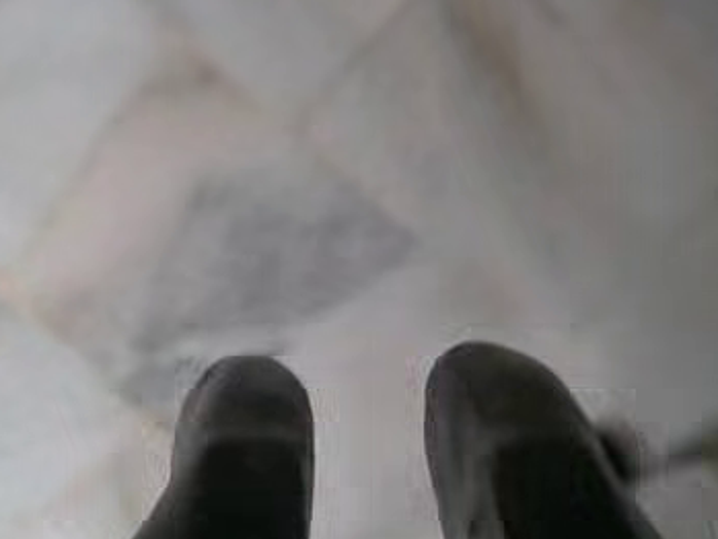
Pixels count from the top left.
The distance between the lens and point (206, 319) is 651 millimetres.
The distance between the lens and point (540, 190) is 644 millimetres.
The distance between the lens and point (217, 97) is 670 millimetres.
